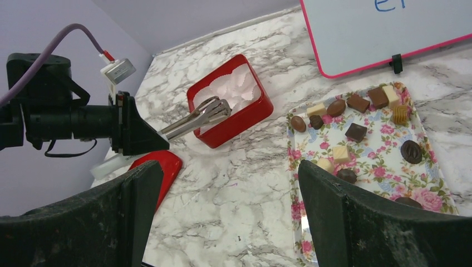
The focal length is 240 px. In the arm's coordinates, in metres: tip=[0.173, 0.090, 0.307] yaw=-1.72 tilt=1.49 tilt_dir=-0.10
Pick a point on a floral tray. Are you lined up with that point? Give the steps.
Floral tray: pixel (394, 178)
Spot straight below the gripper: (332, 244)
Error right in the image ≈ 0.109 m
Error up in the image ≈ 0.081 m
Image right, in the arm's axes = (cos(yaw), sin(yaw)) = (cos(-1.72), sin(-1.72)) = (-0.149, -0.989)
Image up, in the arm's axes = (-sin(yaw), cos(yaw)) = (0.989, -0.149)
Move = error right · image right + error up · image up = 0.109 · (-0.149, -0.989) + 0.081 · (0.989, -0.149) = (0.064, -0.120) m
Goal = tip + move = (0.173, 0.090) + (0.064, -0.120) = (0.237, -0.030) m
Distance to move = √(0.064² + (-0.120)²) = 0.136 m
Lined up (within 0.02 m)? 0.136 ≥ 0.02, so no
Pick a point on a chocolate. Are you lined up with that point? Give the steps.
Chocolate: pixel (410, 149)
Spot straight below the gripper: (332, 244)
Error right in the image ≈ 0.142 m
Error up in the image ≈ 0.115 m
Image right, in the arm's axes = (cos(yaw), sin(yaw)) = (cos(-1.72), sin(-1.72)) = (-0.149, -0.989)
Image up, in the arm's axes = (-sin(yaw), cos(yaw)) = (0.989, -0.149)
Move = error right · image right + error up · image up = 0.142 · (-0.149, -0.989) + 0.115 · (0.989, -0.149) = (0.093, -0.158) m
Goal = tip + move = (0.173, 0.090) + (0.093, -0.158) = (0.266, -0.068) m
Distance to move = √(0.093² + (-0.158)²) = 0.183 m
Lined up (within 0.02 m)? 0.183 ≥ 0.02, so no
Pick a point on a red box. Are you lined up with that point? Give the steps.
Red box: pixel (259, 109)
Spot straight below the gripper: (332, 244)
Error right in the image ≈ -0.085 m
Error up in the image ≈ 0.271 m
Image right, in the arm's axes = (cos(yaw), sin(yaw)) = (cos(-1.72), sin(-1.72)) = (-0.149, -0.989)
Image up, in the arm's axes = (-sin(yaw), cos(yaw)) = (0.989, -0.149)
Move = error right · image right + error up · image up = -0.085 · (-0.149, -0.989) + 0.271 · (0.989, -0.149) = (0.281, 0.044) m
Goal = tip + move = (0.173, 0.090) + (0.281, 0.044) = (0.454, 0.134) m
Distance to move = √(0.281² + 0.044²) = 0.284 m
Lined up (within 0.02 m)? 0.284 ≥ 0.02, so no
